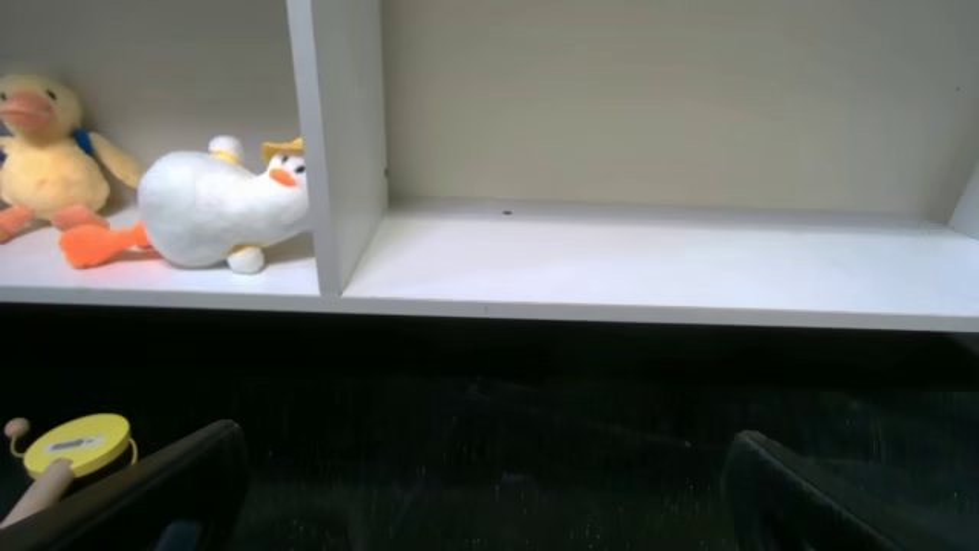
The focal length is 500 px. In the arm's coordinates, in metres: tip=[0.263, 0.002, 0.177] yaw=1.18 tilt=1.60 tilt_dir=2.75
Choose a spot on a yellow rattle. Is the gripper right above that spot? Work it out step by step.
Yellow rattle: at (69, 449)
Spot straight below the gripper: below the picture
Offset right in the picture ≈ -0.252 m
Offset up in the picture ≈ 0.141 m
Picture right, in the arm's axes = (cos(yaw), sin(yaw)) = (cos(1.18), sin(1.18)) = (0.381, 0.925)
Picture up, in the arm's axes = (-sin(yaw), cos(yaw)) = (-0.925, 0.381)
Move = offset right × picture right + offset up × picture up = -0.252 × (0.381, 0.925) + 0.141 × (-0.925, 0.381) = (-0.226, -0.179) m
Goal = tip + move = (0.263, 0.002) + (-0.226, -0.179) = (0.037, -0.177) m
Distance to move = √((-0.226)² + (-0.179)²) = 0.288 m
Lined up (within 0.02 m)? 0.288 ≥ 0.02, so no
